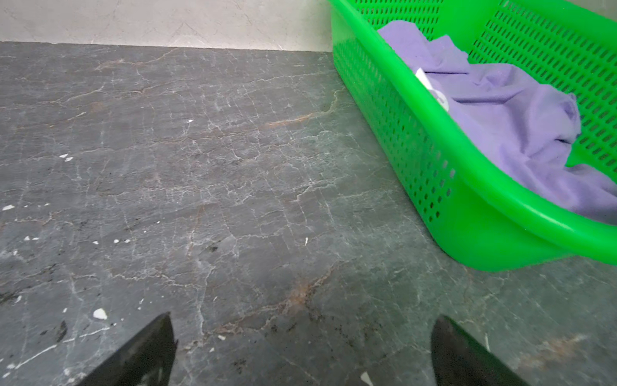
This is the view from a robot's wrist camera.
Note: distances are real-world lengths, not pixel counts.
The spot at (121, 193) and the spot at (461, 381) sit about 24.2 centimetres from each other.
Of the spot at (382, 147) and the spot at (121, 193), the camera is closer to the spot at (121, 193).
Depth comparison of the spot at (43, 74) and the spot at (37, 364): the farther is the spot at (43, 74).
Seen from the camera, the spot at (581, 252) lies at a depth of 10.3 centimetres.
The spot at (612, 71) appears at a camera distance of 23.5 centimetres.
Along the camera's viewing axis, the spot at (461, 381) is 8.1 centimetres out.
